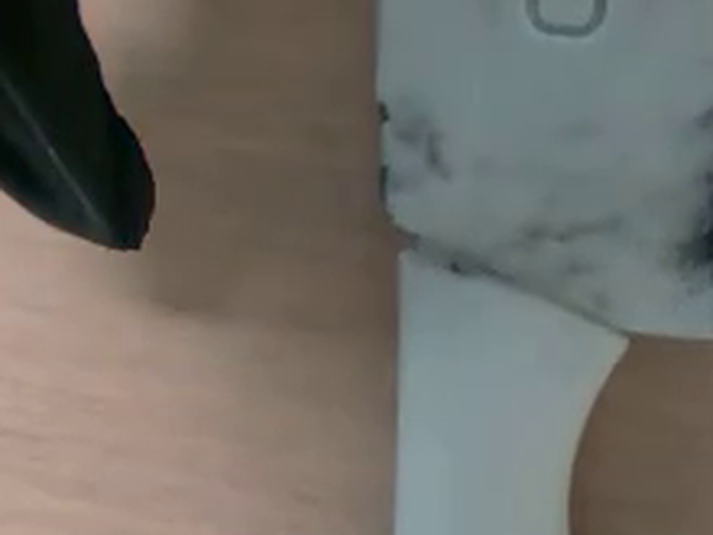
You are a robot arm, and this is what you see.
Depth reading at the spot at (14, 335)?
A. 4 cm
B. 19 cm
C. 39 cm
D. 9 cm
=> B. 19 cm
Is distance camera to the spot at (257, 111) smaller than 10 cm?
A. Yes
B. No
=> B. No
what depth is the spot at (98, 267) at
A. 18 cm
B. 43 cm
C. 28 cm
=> A. 18 cm
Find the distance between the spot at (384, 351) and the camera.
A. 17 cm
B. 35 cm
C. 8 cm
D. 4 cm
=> A. 17 cm
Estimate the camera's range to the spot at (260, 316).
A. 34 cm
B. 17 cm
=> B. 17 cm
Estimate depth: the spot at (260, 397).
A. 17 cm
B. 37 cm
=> A. 17 cm
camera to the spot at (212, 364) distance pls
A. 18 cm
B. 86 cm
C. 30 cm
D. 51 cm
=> A. 18 cm
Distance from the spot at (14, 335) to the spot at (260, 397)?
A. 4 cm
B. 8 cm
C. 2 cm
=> A. 4 cm
